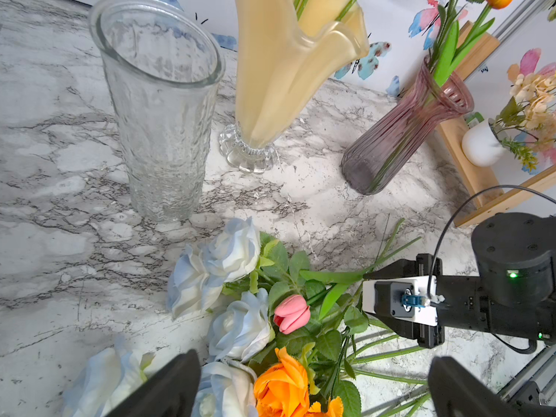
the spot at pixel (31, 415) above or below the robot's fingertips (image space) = below
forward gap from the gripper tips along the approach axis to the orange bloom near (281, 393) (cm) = 7
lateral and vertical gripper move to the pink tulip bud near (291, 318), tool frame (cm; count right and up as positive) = [-2, -11]
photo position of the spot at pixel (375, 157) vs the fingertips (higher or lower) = higher
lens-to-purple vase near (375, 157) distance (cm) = 41
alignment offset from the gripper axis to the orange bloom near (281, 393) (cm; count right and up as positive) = [-3, -13]
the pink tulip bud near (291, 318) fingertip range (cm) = 17
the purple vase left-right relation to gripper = right
